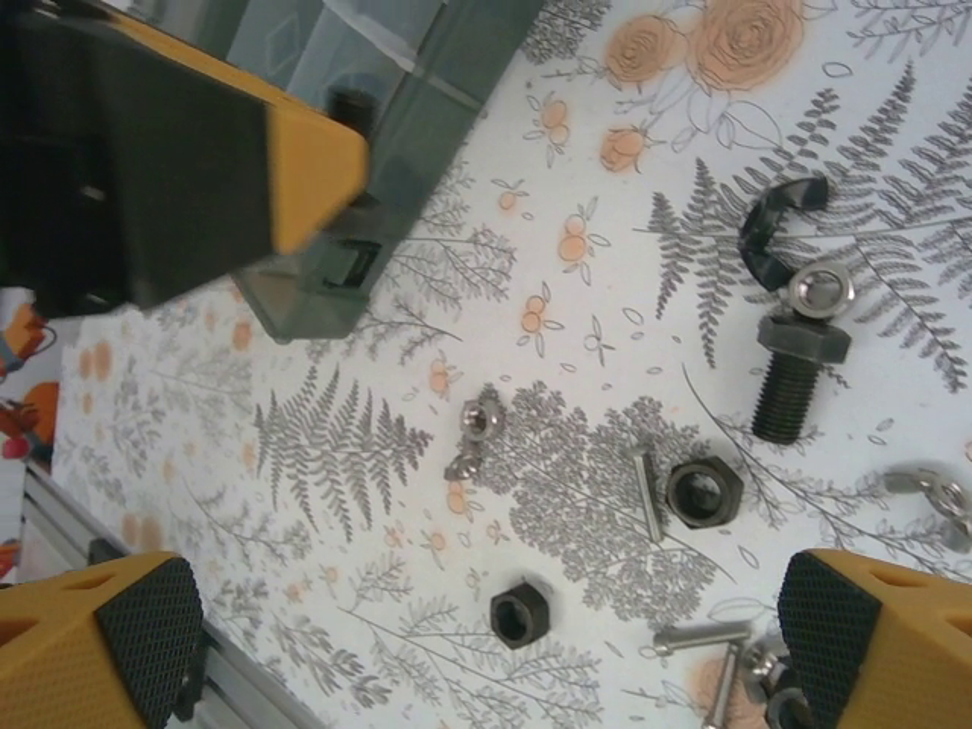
<question>With left and right reversed by mistake, which of the threaded shaft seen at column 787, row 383 or the black hex nut seen at column 518, row 611 would be picked as 'the one on the right'?
[a] the threaded shaft [b] the black hex nut</question>
<answer>b</answer>
<question>If a divider were set up midway between the black hex nut seen at column 518, row 611 and the threaded shaft, which compartment would the threaded shaft end up in, from the camera's view: left or right?
[a] right [b] left</question>
<answer>a</answer>
